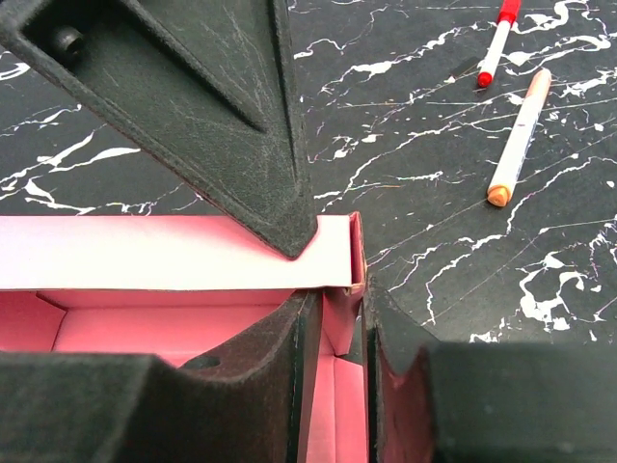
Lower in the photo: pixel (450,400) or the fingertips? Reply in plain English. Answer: In the photo, pixel (450,400) appears lower than the fingertips.
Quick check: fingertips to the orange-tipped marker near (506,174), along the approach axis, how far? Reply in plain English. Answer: 93 millimeters or so.
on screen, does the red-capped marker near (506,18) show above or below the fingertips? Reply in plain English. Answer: The red-capped marker near (506,18) appears above the fingertips in the photo.
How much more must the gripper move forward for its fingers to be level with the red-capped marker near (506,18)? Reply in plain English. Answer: About 249 millimeters, forward only.
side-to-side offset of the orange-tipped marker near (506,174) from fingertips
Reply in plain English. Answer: I'd say 90 millimeters to the right.
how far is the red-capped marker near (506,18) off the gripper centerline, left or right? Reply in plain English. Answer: It comes to 123 millimeters to the right.
